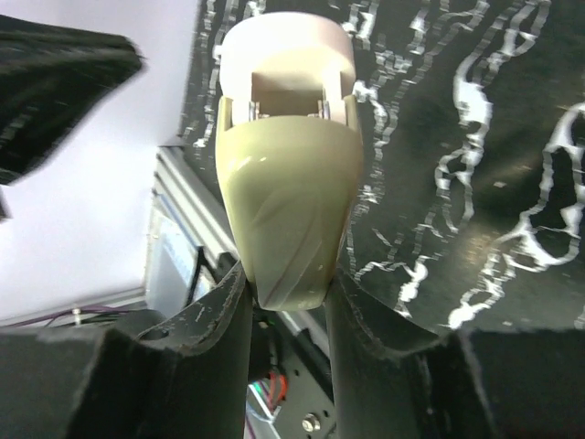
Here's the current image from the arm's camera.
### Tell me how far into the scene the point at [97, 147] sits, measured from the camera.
18.0 inches

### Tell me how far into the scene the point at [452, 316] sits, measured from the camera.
8.0 inches

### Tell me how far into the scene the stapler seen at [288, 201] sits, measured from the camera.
2.9 inches

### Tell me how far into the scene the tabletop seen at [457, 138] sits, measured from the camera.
7.4 inches

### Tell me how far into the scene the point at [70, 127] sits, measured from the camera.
6.9 inches

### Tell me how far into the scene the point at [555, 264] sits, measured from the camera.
6.4 inches

